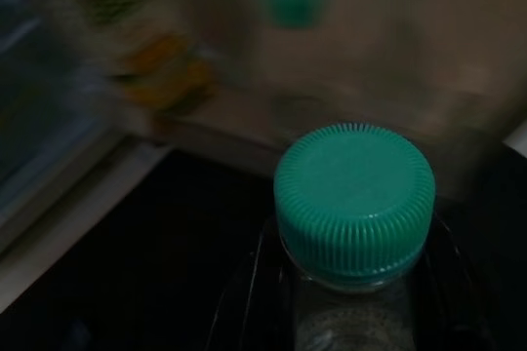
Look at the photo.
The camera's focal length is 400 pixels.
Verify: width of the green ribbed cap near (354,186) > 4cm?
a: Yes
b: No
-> b
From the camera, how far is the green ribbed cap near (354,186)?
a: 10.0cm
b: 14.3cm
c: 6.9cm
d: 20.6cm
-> c
